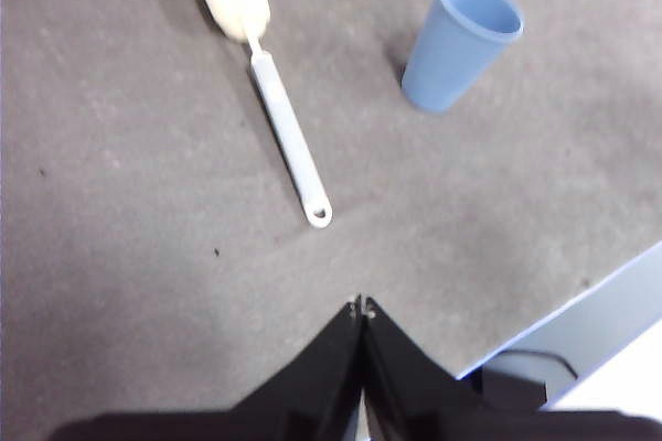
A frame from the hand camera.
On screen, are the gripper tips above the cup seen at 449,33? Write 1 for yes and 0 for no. 0
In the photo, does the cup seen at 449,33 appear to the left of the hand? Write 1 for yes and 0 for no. 0
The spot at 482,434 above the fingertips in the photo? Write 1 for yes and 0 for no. 0
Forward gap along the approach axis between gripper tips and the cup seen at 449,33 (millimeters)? about 337 millimeters
